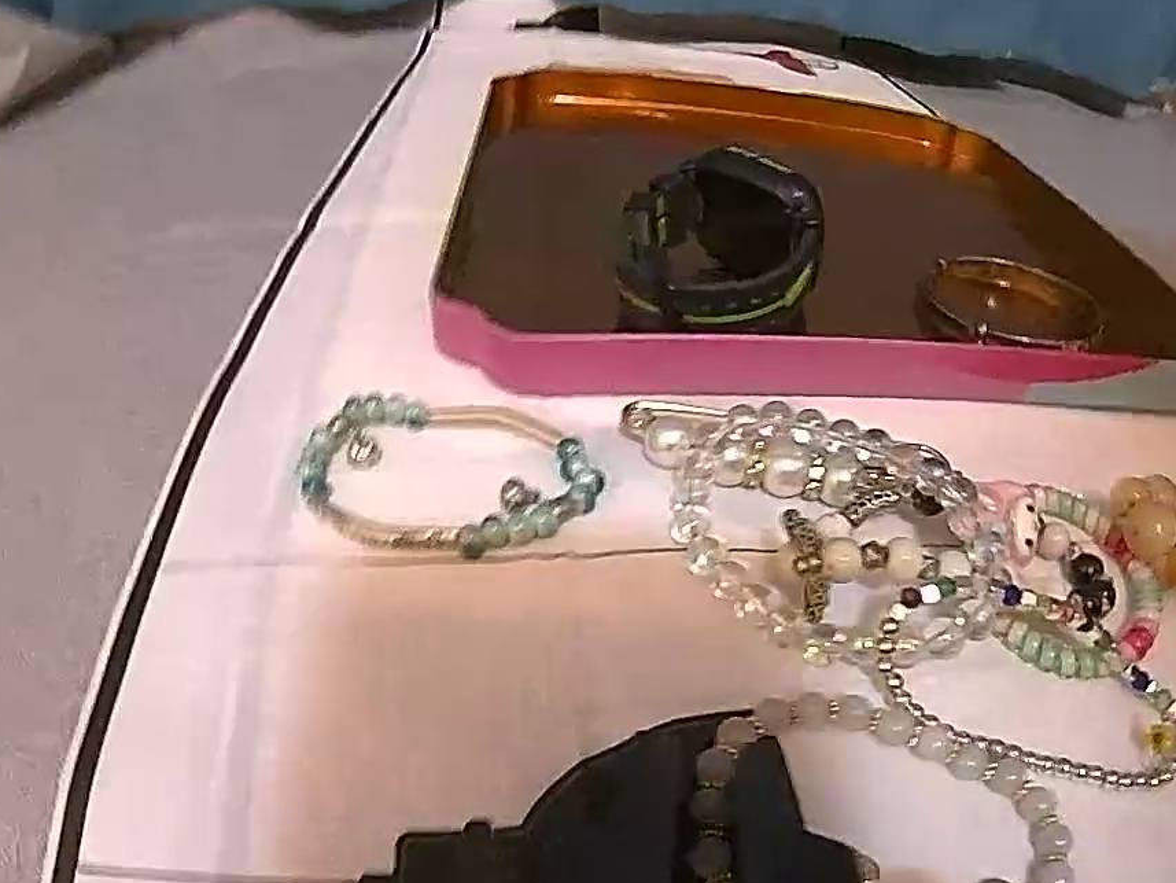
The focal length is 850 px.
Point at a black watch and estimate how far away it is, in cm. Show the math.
Location: (749, 208)
Edge pixels: (624, 236), (823, 240)
Span in the image = sqrt((823 - 624)^2 + (240 - 236)^2) = 199 px
True span: about 5.4 cm
Depth = focal length * true span / span in the image = 850 * 5.4 / 199 = 23.1 cm
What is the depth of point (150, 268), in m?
0.230
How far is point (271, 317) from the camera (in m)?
0.213
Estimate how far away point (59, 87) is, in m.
0.405
